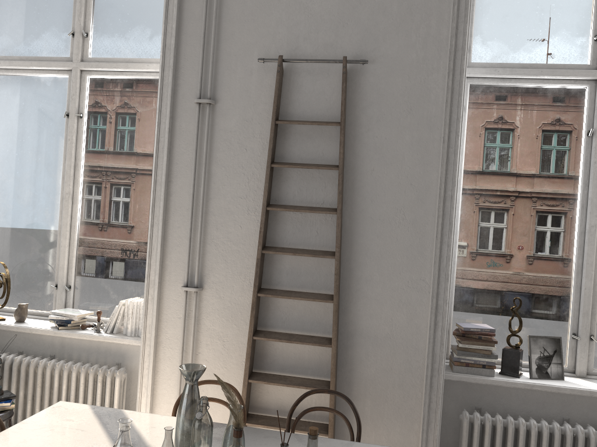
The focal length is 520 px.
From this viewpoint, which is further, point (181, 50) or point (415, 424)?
point (181, 50)

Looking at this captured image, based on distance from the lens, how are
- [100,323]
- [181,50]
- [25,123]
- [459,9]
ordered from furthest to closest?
[25,123], [100,323], [181,50], [459,9]

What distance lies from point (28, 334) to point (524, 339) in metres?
3.44

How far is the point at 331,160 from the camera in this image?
3.08m

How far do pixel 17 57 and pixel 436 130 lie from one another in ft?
10.6

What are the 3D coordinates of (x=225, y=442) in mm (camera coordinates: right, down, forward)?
(-296, 867, 2091)

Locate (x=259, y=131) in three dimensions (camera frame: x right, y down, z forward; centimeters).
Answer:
(-24, -59, 316)

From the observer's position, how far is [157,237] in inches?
128

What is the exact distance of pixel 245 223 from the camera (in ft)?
10.4

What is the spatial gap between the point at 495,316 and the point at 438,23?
6.19 feet

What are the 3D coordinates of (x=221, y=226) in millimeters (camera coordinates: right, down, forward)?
(-477, -11, 3195)

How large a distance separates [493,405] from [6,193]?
3.82 m

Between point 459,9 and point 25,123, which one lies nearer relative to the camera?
point 459,9

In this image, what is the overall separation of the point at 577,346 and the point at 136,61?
11.9 feet

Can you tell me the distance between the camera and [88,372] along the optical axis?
137 inches

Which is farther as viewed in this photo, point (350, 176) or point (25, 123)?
point (25, 123)

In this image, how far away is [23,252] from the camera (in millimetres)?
3987

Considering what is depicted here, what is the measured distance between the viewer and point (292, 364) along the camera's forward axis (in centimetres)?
312

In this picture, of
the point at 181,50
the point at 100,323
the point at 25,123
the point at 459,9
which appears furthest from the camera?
the point at 25,123

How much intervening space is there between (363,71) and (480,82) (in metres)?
0.89

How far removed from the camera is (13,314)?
12.3 ft

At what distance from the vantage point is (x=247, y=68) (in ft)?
10.4

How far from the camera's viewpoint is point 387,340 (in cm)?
302
